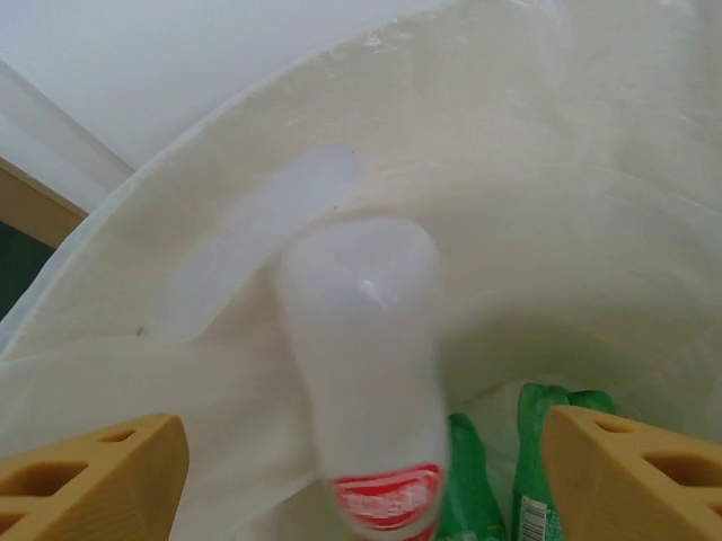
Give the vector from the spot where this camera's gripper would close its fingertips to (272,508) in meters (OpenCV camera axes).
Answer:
(-0.038, 0.073, 0.099)

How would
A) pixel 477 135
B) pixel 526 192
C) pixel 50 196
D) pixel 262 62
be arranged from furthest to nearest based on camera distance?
pixel 50 196
pixel 262 62
pixel 526 192
pixel 477 135

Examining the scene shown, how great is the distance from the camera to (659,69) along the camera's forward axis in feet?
0.37

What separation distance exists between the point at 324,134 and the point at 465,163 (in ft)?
0.17

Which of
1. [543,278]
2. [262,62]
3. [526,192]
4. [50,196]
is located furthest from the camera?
[50,196]

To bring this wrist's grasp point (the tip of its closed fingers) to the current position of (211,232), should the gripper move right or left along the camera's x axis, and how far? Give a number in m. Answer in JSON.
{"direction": "left", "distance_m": 0.046}

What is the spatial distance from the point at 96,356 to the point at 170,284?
28 millimetres

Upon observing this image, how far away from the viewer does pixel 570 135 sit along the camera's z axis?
0.14m

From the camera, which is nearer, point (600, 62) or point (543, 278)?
point (600, 62)

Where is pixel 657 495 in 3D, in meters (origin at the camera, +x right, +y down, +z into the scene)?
(0.039, 0.030, 0.057)

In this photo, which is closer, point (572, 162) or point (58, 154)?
point (572, 162)

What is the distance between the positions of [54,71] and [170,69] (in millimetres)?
72

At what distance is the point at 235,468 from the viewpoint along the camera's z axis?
0.567 ft

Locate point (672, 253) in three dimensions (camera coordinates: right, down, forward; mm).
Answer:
(117, -5, 160)

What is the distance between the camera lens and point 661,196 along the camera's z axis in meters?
0.14

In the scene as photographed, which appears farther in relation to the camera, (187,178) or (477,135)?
(477,135)

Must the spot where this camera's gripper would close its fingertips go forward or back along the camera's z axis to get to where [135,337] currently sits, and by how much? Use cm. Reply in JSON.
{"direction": "forward", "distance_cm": 3.5}

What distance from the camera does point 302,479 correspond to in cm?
21.2

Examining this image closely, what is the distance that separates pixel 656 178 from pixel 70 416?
0.612ft

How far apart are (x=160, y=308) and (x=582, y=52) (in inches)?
5.50

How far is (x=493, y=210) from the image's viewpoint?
0.18m

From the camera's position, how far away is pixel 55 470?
0.238ft

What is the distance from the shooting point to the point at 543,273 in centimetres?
20.8

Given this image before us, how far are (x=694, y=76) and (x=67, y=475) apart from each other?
16.2 cm

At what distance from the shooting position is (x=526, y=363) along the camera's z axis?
0.917 feet

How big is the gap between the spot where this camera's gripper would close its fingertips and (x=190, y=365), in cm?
8.0

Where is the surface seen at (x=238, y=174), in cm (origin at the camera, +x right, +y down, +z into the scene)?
(-3.5, -2.8, 13.0)
